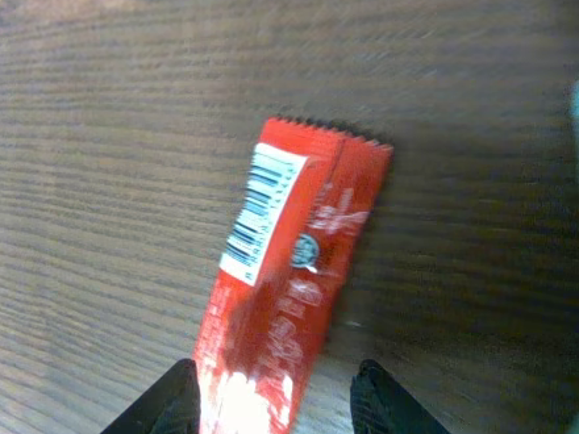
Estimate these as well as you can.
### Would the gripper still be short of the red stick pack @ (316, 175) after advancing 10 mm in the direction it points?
Yes

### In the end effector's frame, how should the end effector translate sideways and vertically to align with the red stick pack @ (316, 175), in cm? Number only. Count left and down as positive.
[-1.1, -4.1]

